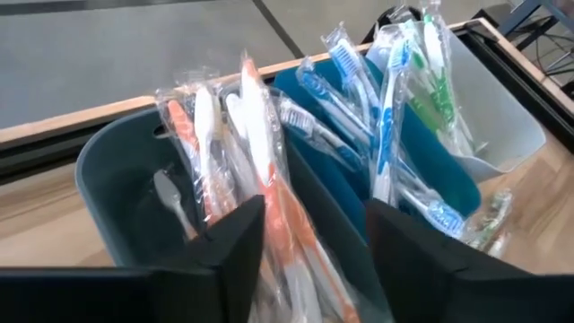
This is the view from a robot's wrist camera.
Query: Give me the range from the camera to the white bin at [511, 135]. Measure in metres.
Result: Seen from the camera, the white bin at [511, 135] lies at a depth of 0.340 meters.
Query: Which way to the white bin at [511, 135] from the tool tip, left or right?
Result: With respect to the fingers, the white bin at [511, 135] is located on the right.
